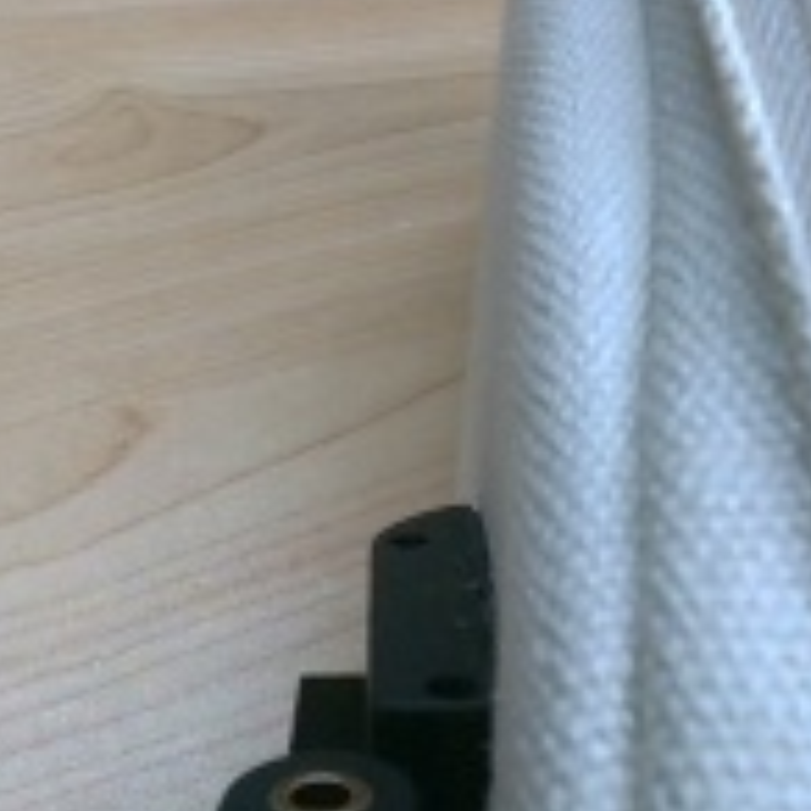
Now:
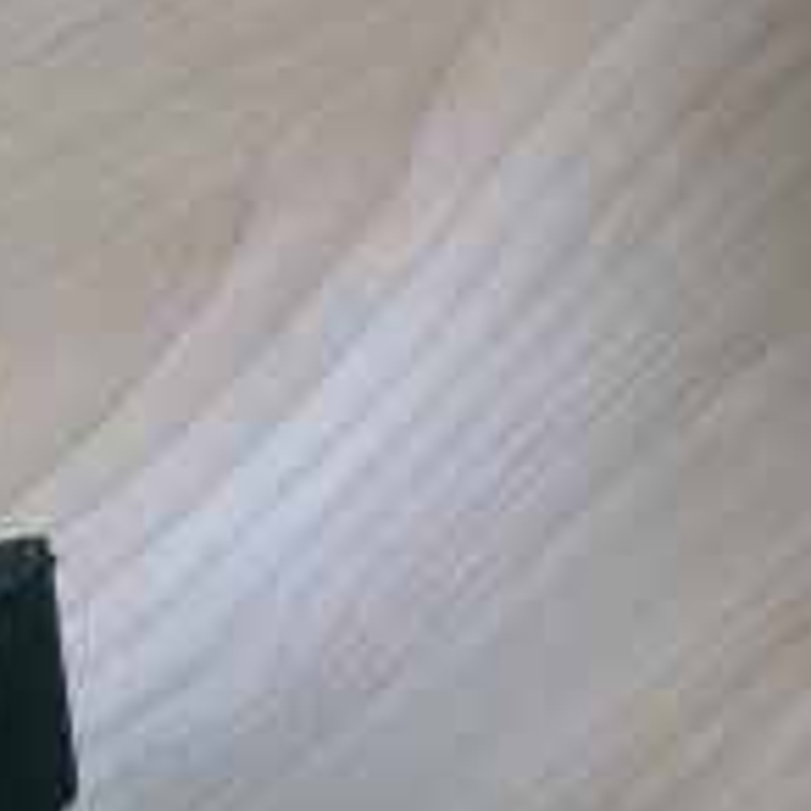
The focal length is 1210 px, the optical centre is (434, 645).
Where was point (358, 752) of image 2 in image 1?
out of view
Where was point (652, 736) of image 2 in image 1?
out of view
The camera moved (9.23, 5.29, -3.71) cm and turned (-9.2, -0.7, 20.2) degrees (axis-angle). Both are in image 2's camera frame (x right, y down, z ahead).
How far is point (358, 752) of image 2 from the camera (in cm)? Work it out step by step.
Match in image 1: out of view, so can't triangulate
Depth by eye ~ 15.2 cm
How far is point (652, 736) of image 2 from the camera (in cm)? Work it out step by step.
Match in image 1: out of view, so can't triangulate
Depth by eye ~ 15.4 cm
